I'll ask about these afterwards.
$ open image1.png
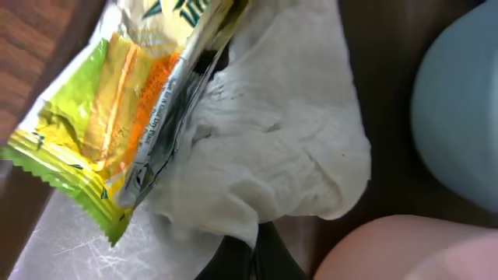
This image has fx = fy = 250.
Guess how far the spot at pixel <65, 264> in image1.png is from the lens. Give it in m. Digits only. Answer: 0.105
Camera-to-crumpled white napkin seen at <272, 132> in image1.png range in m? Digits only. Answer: 0.101
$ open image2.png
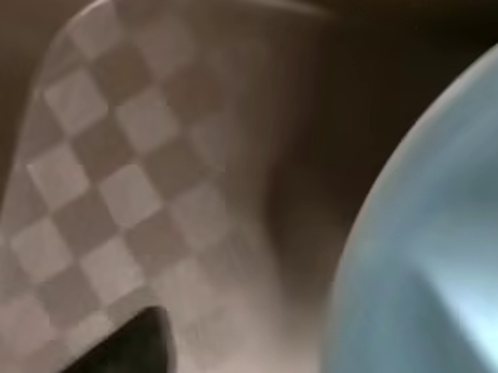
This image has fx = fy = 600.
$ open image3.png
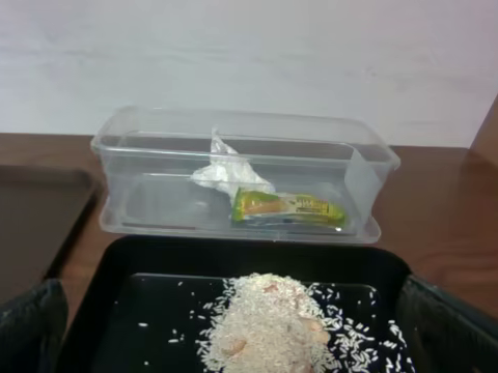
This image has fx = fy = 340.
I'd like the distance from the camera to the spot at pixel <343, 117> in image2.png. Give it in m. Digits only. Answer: 0.132
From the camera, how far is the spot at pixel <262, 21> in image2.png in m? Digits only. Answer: 0.134
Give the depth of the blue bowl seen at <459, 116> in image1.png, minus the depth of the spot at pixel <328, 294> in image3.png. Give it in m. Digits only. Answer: -0.222
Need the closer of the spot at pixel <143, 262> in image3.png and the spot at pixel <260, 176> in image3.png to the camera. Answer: spot at pixel <143, 262> in image3.png
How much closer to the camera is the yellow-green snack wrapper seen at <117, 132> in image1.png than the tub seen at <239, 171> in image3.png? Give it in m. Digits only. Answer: 0.322
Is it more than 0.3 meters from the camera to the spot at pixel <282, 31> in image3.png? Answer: Yes
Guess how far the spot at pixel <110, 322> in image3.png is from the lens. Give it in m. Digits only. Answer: 0.269
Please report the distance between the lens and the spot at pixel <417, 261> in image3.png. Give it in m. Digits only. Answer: 0.381
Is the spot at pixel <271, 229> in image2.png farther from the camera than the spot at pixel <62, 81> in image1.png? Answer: Yes
